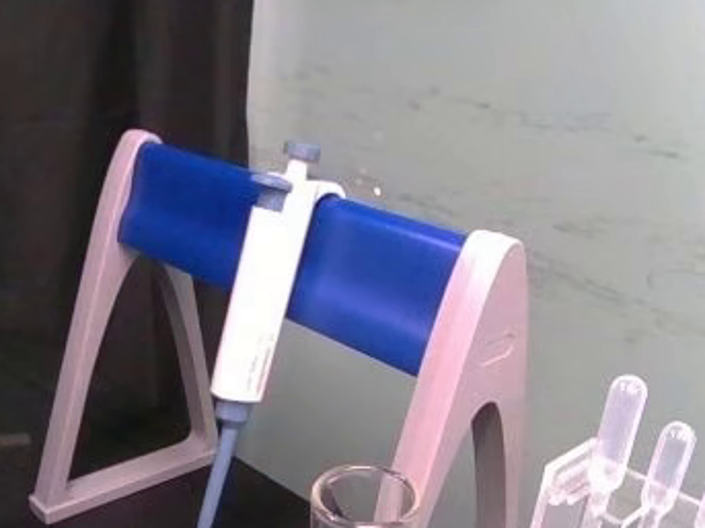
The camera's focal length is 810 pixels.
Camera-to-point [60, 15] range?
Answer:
0.794 meters
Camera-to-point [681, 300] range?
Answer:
0.715 meters
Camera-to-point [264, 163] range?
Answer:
0.996 meters
